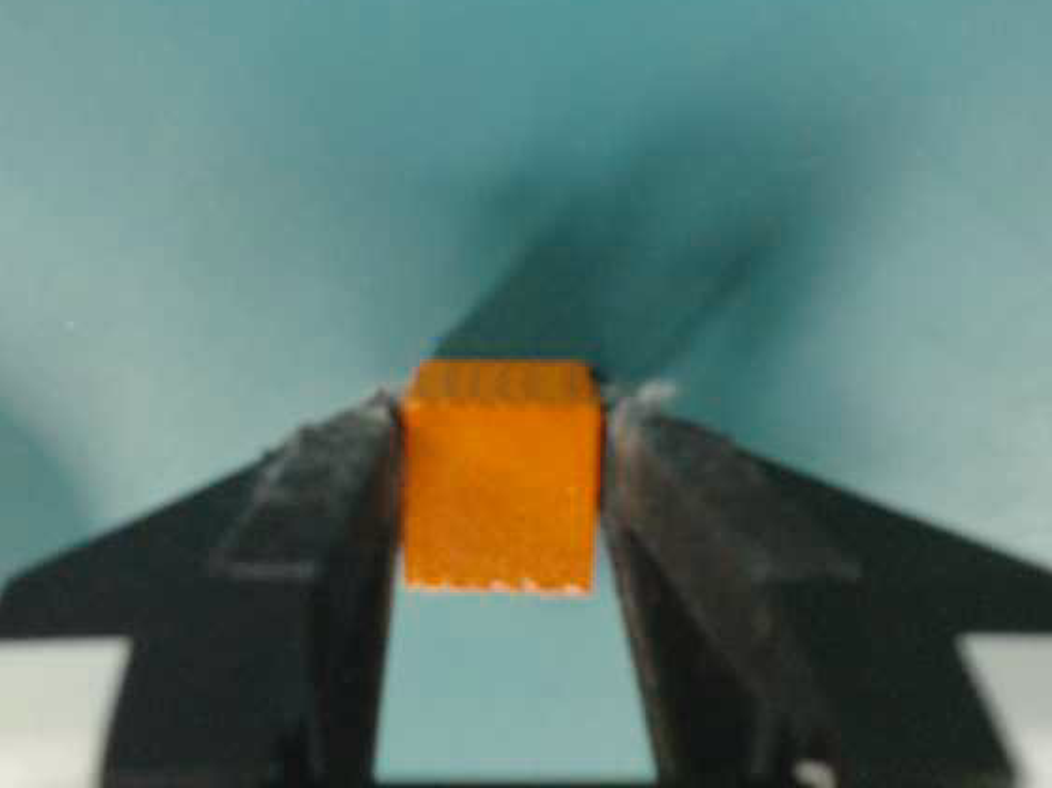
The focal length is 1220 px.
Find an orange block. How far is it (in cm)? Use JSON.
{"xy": [501, 435], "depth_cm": 12.2}
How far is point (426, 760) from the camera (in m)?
0.17
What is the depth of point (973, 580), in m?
0.08
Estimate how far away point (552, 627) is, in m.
0.16
